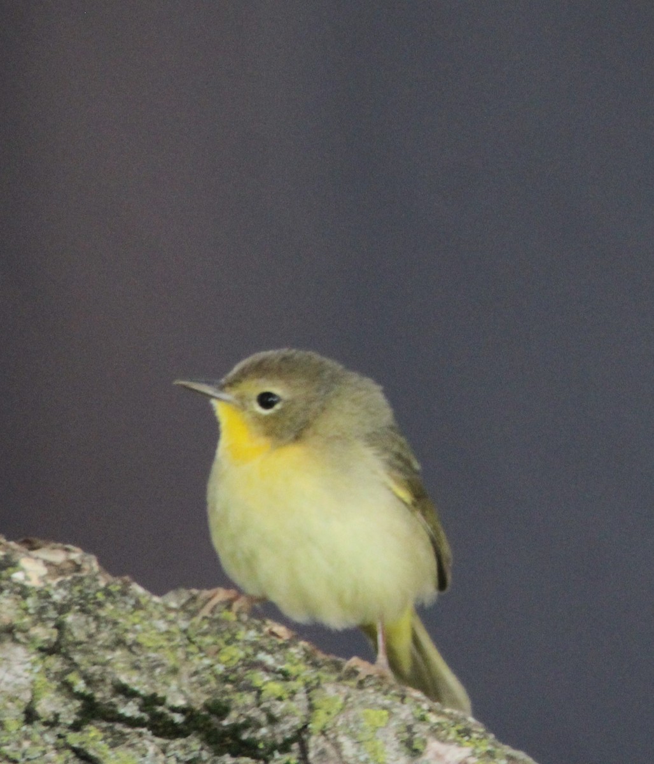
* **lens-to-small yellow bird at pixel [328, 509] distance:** 11.8 inches
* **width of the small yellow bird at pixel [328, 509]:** 1.8 inches
